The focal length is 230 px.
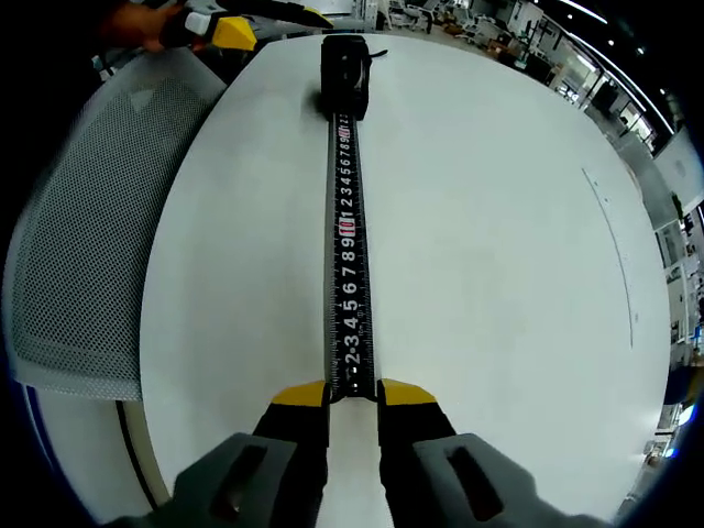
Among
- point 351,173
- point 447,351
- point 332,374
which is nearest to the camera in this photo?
point 332,374

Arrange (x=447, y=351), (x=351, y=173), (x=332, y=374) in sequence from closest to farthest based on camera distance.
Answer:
(x=332, y=374) < (x=447, y=351) < (x=351, y=173)

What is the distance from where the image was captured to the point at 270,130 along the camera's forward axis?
0.631 feet

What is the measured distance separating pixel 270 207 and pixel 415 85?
0.853 ft

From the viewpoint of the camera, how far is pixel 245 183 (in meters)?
0.171

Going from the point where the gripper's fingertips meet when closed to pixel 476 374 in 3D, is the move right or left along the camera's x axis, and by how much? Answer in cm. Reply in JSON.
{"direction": "right", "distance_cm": 7.8}

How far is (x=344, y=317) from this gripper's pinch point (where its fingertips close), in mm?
39

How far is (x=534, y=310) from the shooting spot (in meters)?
0.145

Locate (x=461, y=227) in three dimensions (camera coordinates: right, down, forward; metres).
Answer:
(0.082, -0.035, 0.164)

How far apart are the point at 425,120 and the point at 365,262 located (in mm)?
181

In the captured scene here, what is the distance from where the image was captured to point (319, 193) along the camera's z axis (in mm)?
168

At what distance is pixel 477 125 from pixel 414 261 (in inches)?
8.15

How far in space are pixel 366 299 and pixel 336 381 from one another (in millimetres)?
49

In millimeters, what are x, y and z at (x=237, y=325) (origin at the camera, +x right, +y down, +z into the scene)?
(-78, 34, 137)

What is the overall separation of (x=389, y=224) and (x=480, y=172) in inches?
4.51

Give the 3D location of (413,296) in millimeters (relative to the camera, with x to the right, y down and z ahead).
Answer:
(37, 15, 147)

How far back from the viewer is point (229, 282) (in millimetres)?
145

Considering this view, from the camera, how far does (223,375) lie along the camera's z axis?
12.6cm

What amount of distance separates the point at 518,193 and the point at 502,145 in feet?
0.238

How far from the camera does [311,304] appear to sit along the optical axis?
143mm

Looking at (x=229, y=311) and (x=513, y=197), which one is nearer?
(x=229, y=311)

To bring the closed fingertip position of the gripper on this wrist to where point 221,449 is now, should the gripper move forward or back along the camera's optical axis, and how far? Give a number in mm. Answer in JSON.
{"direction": "back", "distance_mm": 79}

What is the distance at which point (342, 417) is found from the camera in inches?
4.81

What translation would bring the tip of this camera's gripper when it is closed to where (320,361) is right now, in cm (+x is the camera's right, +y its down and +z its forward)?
(-2.5, -0.8, 0.7)

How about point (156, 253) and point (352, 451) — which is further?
point (156, 253)

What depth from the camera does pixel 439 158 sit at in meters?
0.185

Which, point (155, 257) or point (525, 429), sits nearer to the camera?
point (525, 429)
